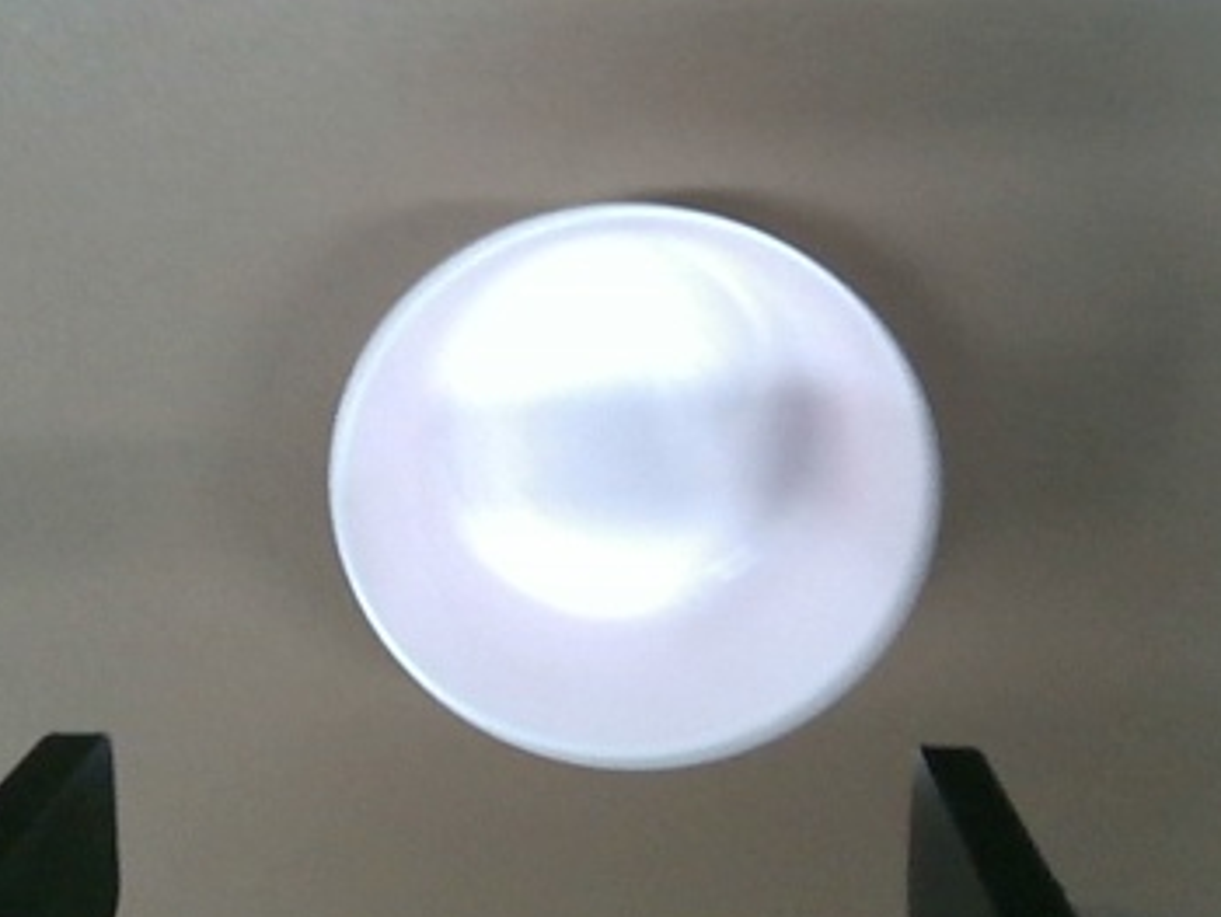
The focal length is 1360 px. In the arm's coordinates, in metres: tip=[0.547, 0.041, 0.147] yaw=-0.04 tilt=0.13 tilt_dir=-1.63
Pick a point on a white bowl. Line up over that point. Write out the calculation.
White bowl: at (633, 479)
Going straight down, the gripper lands at: (555, 451)
Offset right in the image ≈ 0.017 m
Offset up in the image ≈ -0.007 m
Image right, in the arm's axes = (cos(yaw), sin(yaw)) = (cos(-0.04), sin(-0.04)) = (0.999, -0.040)
Image up, in the arm's axes = (-sin(yaw), cos(yaw)) = (0.040, 0.999)
Move = offset right × image right + offset up × image up = 0.017 × (0.999, -0.040) + (-0.007) × (0.040, 0.999) = (0.017, -0.008) m
Target = tip + move = (0.547, 0.041) + (0.017, -0.008) = (0.564, 0.033) m
Distance to move = √(0.017² + (-0.008)²) = 0.019 m
Lined up before moving (within 0.02 m)? 0.019 < 0.02, so yes
